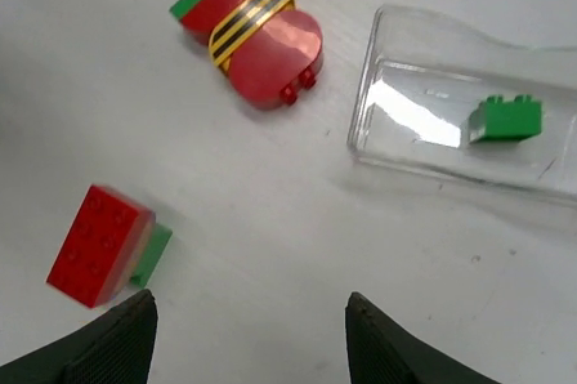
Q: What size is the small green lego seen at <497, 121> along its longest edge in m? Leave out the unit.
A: 0.042
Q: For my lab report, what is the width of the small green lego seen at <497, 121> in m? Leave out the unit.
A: 0.023
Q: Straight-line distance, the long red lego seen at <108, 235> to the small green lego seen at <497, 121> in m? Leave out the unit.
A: 0.231
